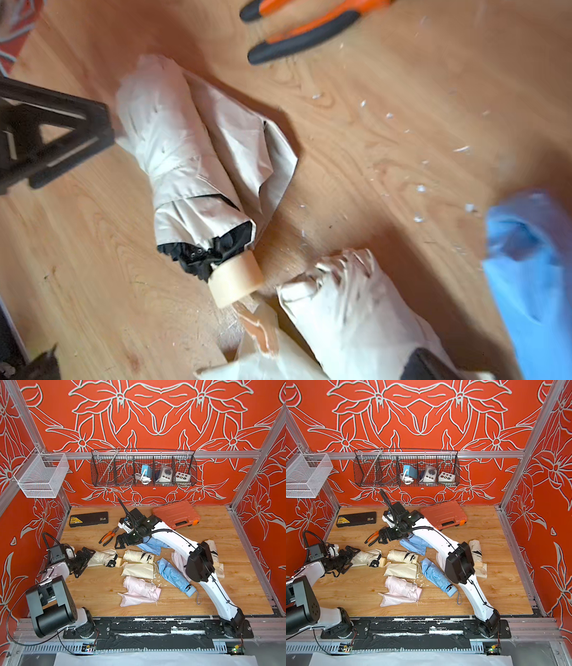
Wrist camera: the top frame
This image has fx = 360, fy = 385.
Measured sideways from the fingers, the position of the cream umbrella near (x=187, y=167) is 1.4 inches to the left.
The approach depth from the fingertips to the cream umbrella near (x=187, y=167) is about 6.3 inches.
